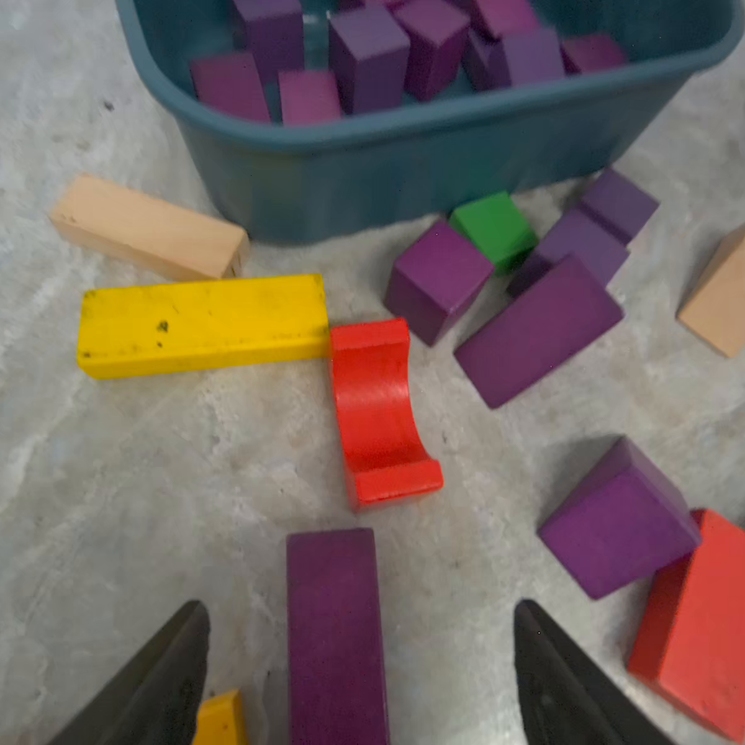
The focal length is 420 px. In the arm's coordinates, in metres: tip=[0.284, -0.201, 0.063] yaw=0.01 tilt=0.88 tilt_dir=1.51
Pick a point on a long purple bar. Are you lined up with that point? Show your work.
Long purple bar: at (334, 644)
Where the gripper would land, going straight down: (353, 603)
Gap right in the picture: about -0.005 m
Gap up in the picture: about -0.010 m
Picture right, in the arm's axes = (cos(yaw), sin(yaw)) = (cos(0.01), sin(0.01)) = (1.000, 0.010)
Picture up, in the arm's axes = (-sin(yaw), cos(yaw)) = (-0.010, 1.000)
Move = gap right * picture right + gap up * picture up = -0.005 * (1.000, 0.010) + (-0.010) * (-0.010, 1.000) = (-0.005, -0.010) m
Target = tip + move = (0.284, -0.201) + (-0.005, -0.010) = (0.279, -0.211) m
Length of the move = sqrt((-0.005)^2 + (-0.010)^2) = 0.011 m
Lined up (within 0.02 m)? 0.011 < 0.02, so yes
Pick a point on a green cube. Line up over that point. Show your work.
Green cube: at (494, 228)
Where the gripper would land, going straight down: (353, 603)
Gap right in the picture: about 0.060 m
Gap up in the picture: about 0.137 m
Picture right, in the arm's axes = (cos(yaw), sin(yaw)) = (cos(0.01), sin(0.01)) = (1.000, 0.010)
Picture up, in the arm's axes = (-sin(yaw), cos(yaw)) = (-0.010, 1.000)
Move = gap right * picture right + gap up * picture up = 0.060 * (1.000, 0.010) + 0.137 * (-0.010, 1.000) = (0.059, 0.138) m
Target = tip + move = (0.284, -0.201) + (0.059, 0.138) = (0.343, -0.063) m
Length of the move = sqrt(0.059^2 + 0.138^2) = 0.150 m
Already lined up (within 0.02 m)? 0.150 >= 0.02, so no
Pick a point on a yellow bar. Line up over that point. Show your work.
Yellow bar: at (201, 326)
Where the gripper would land, going straight down: (353, 603)
Gap right in the picture: about -0.057 m
Gap up in the picture: about 0.086 m
Picture right, in the arm's axes = (cos(yaw), sin(yaw)) = (cos(0.01), sin(0.01)) = (1.000, 0.010)
Picture up, in the arm's axes = (-sin(yaw), cos(yaw)) = (-0.010, 1.000)
Move = gap right * picture right + gap up * picture up = -0.057 * (1.000, 0.010) + 0.086 * (-0.010, 1.000) = (-0.058, 0.085) m
Target = tip + move = (0.284, -0.201) + (-0.058, 0.085) = (0.226, -0.116) m
Length of the move = sqrt((-0.058)^2 + 0.085^2) = 0.103 m
Already lined up (within 0.02 m)? 0.103 >= 0.02, so no
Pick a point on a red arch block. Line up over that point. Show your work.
Red arch block: at (378, 413)
Where the gripper would land, going straight down: (353, 603)
Gap right in the picture: about 0.009 m
Gap up in the picture: about 0.057 m
Picture right, in the arm's axes = (cos(yaw), sin(yaw)) = (cos(0.01), sin(0.01)) = (1.000, 0.010)
Picture up, in the arm's axes = (-sin(yaw), cos(yaw)) = (-0.010, 1.000)
Move = gap right * picture right + gap up * picture up = 0.009 * (1.000, 0.010) + 0.057 * (-0.010, 1.000) = (0.008, 0.057) m
Target = tip + move = (0.284, -0.201) + (0.008, 0.057) = (0.292, -0.144) m
Length of the move = sqrt(0.008^2 + 0.057^2) = 0.058 m
Already lined up (within 0.02 m)? 0.058 >= 0.02, so no
